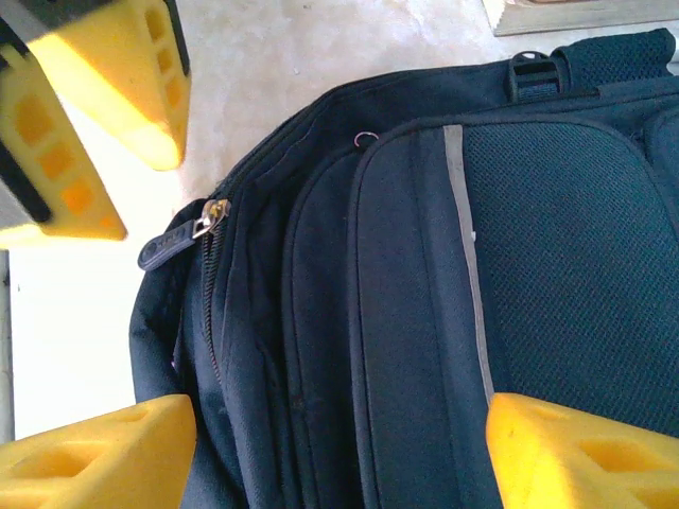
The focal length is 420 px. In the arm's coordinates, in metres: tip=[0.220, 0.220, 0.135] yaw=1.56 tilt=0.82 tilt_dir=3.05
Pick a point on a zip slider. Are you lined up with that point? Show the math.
Zip slider: pixel (168, 244)
Going straight down, the gripper lands at: (325, 417)
Gap right in the image ~ -0.061 m
Gap up in the image ~ 0.060 m
Image right, in the arm's axes = (cos(yaw), sin(yaw)) = (cos(1.56), sin(1.56)) = (0.011, 1.000)
Image up, in the arm's axes = (-sin(yaw), cos(yaw)) = (-1.000, 0.011)
Move = gap right * image right + gap up * image up = -0.061 * (0.011, 1.000) + 0.060 * (-1.000, 0.011) = (-0.061, -0.060) m
New position = tip + move = (0.220, 0.220) + (-0.061, -0.060) = (0.159, 0.160) m
Length of the move = sqrt((-0.061)**2 + (-0.060)**2) = 0.086 m
Lined up (within 0.02 m)? 0.086 >= 0.02, so no
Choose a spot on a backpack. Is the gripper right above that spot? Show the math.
Backpack: pixel (449, 238)
Going straight down, the gripper lands at: (325, 417)
Gap right in the image ~ 0.053 m
Gap up in the image ~ 0.073 m
Image right, in the arm's axes = (cos(yaw), sin(yaw)) = (cos(1.56), sin(1.56)) = (0.011, 1.000)
Image up, in the arm's axes = (-sin(yaw), cos(yaw)) = (-1.000, 0.011)
Move = gap right * image right + gap up * image up = 0.053 * (0.011, 1.000) + 0.073 * (-1.000, 0.011) = (-0.072, 0.054) m
New position = tip + move = (0.220, 0.220) + (-0.072, 0.054) = (0.148, 0.274) m
Length of the move = sqrt((-0.072)**2 + 0.054**2) = 0.090 m
Lined up (within 0.02 m)? 0.090 >= 0.02, so no
